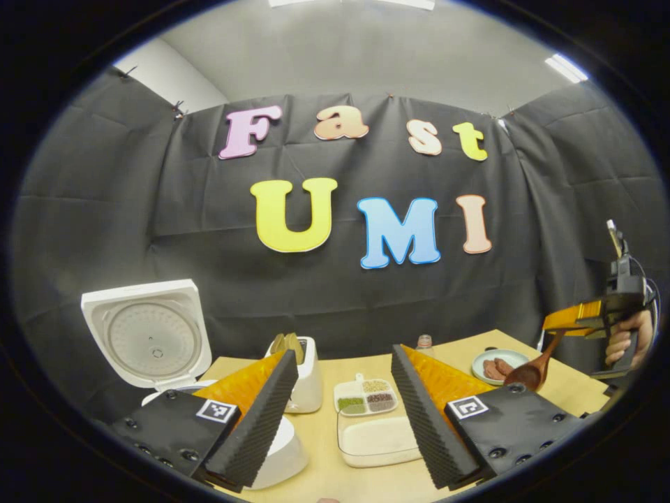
Say the depth of the four-part grain tray at <366, 397>.
Answer:
0.522 m
Using depth, how far is the point at <220, 207> from the four-part grain tray at <366, 397>?
Answer:
0.996 m
What's the z-distance of the point at <465, 252> from the camera?
Answer:
0.939 m
